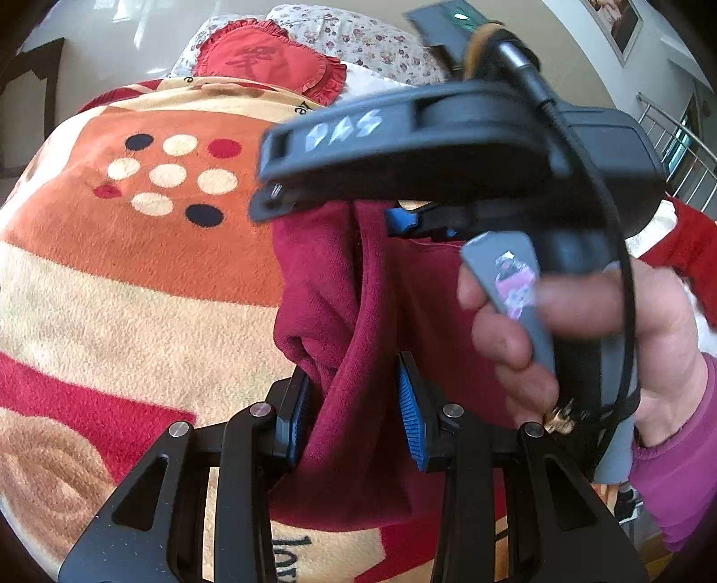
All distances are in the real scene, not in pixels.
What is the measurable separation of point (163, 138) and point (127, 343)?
0.216 metres

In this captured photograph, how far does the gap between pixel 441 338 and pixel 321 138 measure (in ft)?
0.530

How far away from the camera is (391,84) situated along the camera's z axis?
677 mm

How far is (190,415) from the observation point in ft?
0.405

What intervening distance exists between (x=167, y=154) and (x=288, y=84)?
50.5 cm

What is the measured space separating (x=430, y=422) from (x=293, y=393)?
4.7 cm

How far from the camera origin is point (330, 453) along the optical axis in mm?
78

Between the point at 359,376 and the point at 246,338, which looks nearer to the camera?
the point at 359,376

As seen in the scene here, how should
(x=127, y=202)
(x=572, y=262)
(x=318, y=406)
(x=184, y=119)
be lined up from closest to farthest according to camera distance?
(x=572, y=262)
(x=318, y=406)
(x=127, y=202)
(x=184, y=119)

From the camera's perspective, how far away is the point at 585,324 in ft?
0.208

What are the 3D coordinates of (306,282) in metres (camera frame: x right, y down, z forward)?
(-0.021, -0.005, 0.120)

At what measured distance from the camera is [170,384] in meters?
0.128

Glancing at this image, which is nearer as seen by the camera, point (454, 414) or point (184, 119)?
point (454, 414)

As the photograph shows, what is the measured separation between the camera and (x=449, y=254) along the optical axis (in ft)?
0.877

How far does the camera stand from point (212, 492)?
10.0cm

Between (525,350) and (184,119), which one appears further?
(184,119)

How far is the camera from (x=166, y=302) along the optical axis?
0.153 m

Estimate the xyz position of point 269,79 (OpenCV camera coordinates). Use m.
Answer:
(-0.210, -0.530, 0.507)

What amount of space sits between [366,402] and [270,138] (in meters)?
0.095

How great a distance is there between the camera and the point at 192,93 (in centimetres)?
25.8

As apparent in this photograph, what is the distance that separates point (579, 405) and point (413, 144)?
0.101 metres

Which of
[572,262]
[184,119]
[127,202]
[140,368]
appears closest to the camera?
[572,262]

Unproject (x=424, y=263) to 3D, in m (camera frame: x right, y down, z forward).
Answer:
(0.062, -0.027, 0.241)
